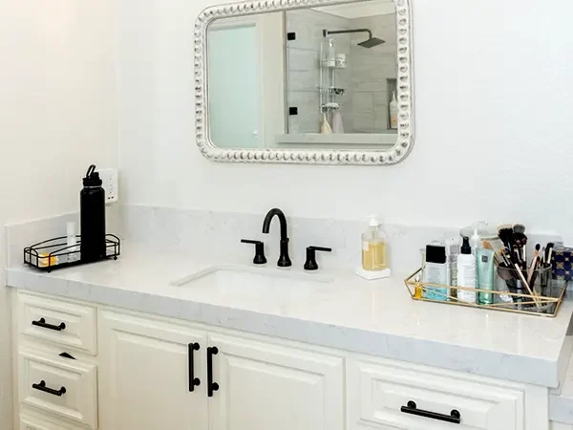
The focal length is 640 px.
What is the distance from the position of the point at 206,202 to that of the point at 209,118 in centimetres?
29

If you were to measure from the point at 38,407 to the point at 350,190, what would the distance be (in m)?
1.22

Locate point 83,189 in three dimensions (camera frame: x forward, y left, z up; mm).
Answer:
(2184, 691, 86)

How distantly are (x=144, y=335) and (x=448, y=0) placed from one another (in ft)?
4.20

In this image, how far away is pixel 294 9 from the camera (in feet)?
6.74

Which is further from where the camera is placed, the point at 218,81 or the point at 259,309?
the point at 218,81

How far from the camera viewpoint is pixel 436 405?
1387 mm

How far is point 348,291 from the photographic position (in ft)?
5.82

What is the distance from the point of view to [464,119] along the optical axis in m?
1.83

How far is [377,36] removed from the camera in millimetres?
1919

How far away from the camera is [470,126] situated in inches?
71.7

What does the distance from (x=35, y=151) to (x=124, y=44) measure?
56cm

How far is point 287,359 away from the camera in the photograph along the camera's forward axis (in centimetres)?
157

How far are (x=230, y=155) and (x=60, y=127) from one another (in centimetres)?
60

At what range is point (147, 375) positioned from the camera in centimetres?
181

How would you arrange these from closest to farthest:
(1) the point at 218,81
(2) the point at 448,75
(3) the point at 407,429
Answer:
1. (3) the point at 407,429
2. (2) the point at 448,75
3. (1) the point at 218,81

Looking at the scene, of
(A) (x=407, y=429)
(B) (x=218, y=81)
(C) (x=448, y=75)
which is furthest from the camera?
(B) (x=218, y=81)

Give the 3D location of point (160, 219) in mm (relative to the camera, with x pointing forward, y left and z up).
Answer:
(2402, 470, -16)

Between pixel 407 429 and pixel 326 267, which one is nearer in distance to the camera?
pixel 407 429

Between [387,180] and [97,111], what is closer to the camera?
[387,180]

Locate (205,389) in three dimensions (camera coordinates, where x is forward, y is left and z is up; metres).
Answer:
(1.70, 0.21, -0.46)

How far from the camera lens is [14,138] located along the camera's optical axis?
2062 mm

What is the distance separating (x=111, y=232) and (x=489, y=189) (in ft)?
4.65
